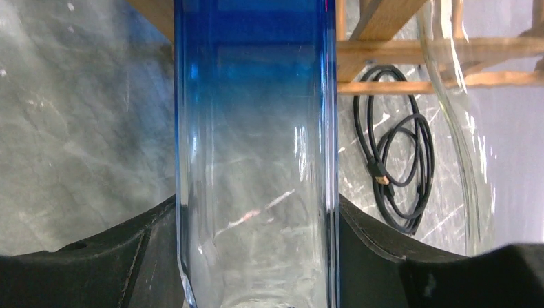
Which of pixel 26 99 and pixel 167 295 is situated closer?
pixel 167 295

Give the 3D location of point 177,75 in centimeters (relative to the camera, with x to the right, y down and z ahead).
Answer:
(-3.5, -2.9, 10.9)

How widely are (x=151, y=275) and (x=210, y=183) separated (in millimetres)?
35

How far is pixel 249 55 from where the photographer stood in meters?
0.11

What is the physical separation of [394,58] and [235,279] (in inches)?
5.89

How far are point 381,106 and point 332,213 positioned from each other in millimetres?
288

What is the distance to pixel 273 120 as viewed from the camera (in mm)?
110

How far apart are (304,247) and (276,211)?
17 millimetres

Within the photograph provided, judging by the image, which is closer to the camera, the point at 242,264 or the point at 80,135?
the point at 242,264

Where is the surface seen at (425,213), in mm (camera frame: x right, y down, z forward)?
(244, 95, 470)

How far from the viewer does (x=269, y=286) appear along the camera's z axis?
4.40 inches

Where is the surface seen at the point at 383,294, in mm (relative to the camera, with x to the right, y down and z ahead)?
(25, 32, 67)

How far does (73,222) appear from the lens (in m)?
0.15

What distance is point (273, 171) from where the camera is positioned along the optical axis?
111 millimetres

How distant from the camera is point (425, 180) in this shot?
44.9 cm

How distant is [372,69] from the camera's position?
34.3 cm

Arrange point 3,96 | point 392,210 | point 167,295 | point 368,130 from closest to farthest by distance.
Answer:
point 167,295 < point 3,96 < point 368,130 < point 392,210

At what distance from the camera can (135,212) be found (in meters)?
0.17

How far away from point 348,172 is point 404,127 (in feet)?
0.49

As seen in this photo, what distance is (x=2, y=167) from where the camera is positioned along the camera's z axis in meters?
0.13

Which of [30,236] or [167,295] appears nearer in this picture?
[167,295]

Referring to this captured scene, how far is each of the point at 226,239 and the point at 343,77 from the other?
18.4cm

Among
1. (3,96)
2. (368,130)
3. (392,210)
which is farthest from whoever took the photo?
(392,210)
